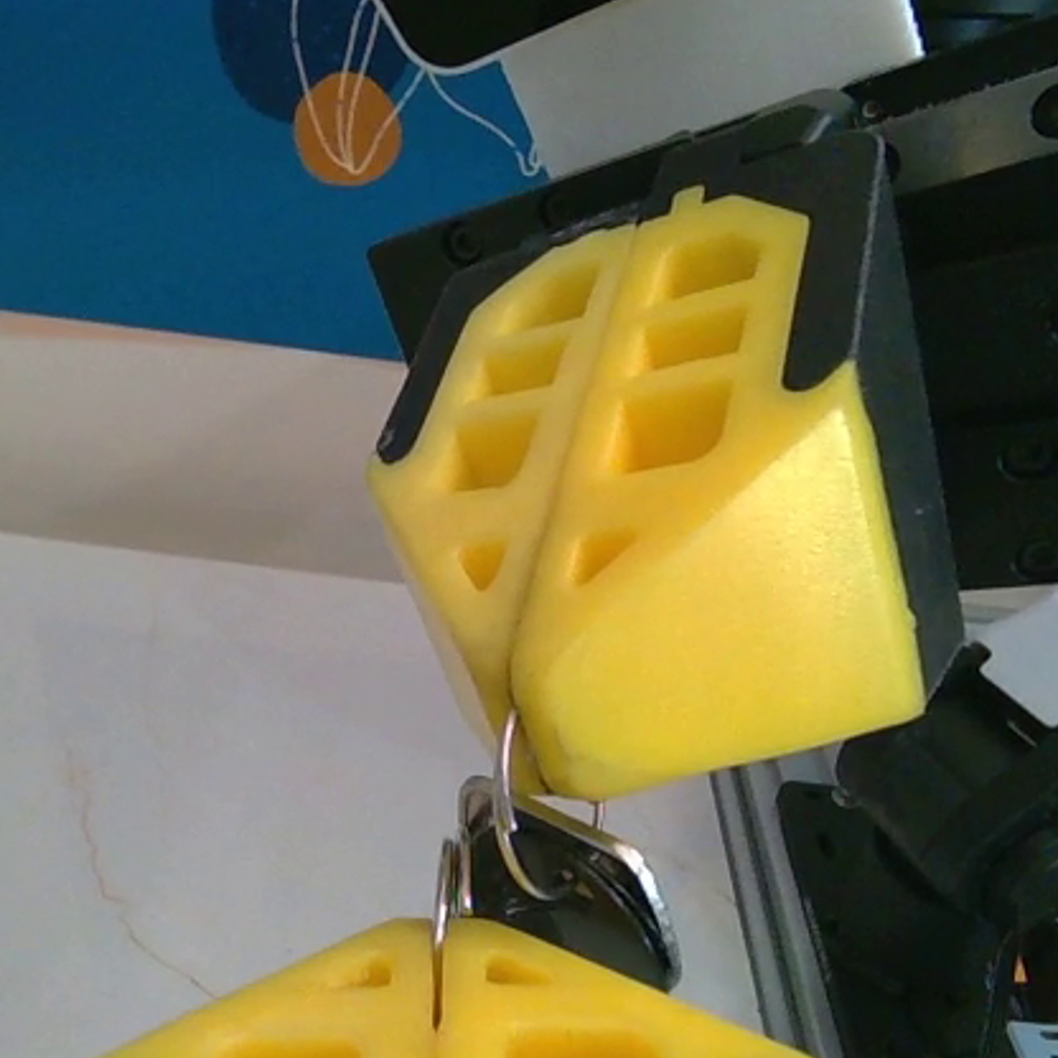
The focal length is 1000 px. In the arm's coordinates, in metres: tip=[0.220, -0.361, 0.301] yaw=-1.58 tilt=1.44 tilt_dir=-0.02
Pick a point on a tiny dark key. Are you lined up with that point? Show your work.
Tiny dark key: at (583, 888)
Going straight down, the gripper lands at: (443, 973)
Offset right in the picture ≈ 0.012 m
Offset up in the picture ≈ 0.002 m
Picture right, in the arm's axes = (cos(yaw), sin(yaw)) = (cos(-1.58), sin(-1.58)) = (-0.009, -1.000)
Picture up, in the arm's axes = (-sin(yaw), cos(yaw)) = (1.000, -0.009)
Move = offset right × picture right + offset up × picture up = 0.012 × (-0.009, -1.000) + 0.002 × (1.000, -0.009) = (0.002, -0.012) m
New position = tip + move = (0.220, -0.361) + (0.002, -0.012) = (0.222, -0.373) m
Length of the move = √(0.002² + (-0.012)²) = 0.012 m
Lined up (within 0.02 m)? 0.012 < 0.02, so yes
